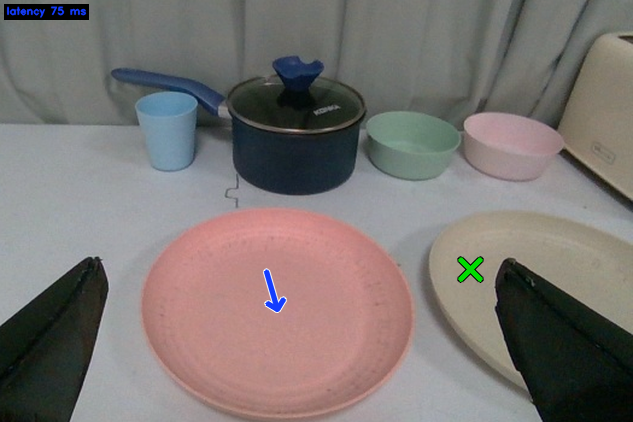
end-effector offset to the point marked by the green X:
right: 20.3 cm / down: 24.7 cm / forward: 26.4 cm
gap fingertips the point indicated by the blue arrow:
34.9 cm
